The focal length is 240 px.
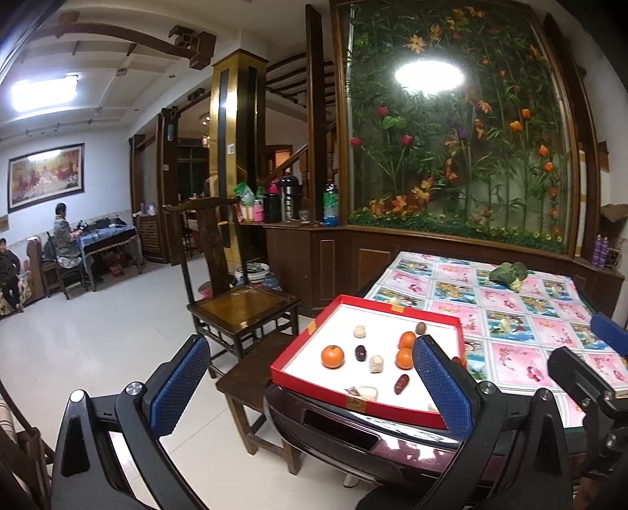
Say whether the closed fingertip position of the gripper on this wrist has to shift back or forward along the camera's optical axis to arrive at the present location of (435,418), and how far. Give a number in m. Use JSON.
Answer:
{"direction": "forward", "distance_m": 0.077}

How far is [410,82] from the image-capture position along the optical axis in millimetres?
1245

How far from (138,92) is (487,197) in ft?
15.121

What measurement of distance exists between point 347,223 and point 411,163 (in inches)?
25.55

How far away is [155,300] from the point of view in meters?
2.201

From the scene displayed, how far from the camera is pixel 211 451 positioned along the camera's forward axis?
75.5cm

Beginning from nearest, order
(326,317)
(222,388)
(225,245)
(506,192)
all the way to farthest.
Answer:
(326,317), (222,388), (506,192), (225,245)

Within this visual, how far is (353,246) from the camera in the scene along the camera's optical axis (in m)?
1.757

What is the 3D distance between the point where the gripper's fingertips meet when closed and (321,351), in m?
0.267

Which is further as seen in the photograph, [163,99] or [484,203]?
[163,99]

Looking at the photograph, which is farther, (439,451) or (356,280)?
(356,280)

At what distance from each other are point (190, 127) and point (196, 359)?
5.210 meters

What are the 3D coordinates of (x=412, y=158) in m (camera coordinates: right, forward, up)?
(0.689, 1.433, 0.727)

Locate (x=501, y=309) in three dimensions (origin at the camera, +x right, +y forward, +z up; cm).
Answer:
(49.0, 47.7, -11.3)

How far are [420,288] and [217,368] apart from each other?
1160mm

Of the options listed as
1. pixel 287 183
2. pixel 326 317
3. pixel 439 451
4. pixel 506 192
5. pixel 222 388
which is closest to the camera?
pixel 439 451

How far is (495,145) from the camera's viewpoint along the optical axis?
110.3 centimetres

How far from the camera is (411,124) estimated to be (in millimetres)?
1355

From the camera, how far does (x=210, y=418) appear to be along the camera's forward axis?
0.936 metres

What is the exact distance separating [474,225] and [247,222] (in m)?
1.793

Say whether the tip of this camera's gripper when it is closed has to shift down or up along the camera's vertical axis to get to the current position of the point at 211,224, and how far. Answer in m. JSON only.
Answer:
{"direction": "up", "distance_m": 0.244}

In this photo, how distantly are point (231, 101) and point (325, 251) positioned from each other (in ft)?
5.622

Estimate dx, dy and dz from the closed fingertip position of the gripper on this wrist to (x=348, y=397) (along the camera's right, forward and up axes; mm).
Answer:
(43, 120, -119)

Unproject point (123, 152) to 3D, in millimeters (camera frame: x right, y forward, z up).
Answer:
(-3813, 3392, 2303)

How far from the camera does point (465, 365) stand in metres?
0.277

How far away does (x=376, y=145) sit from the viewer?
1.535 m

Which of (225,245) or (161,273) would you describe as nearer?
(225,245)
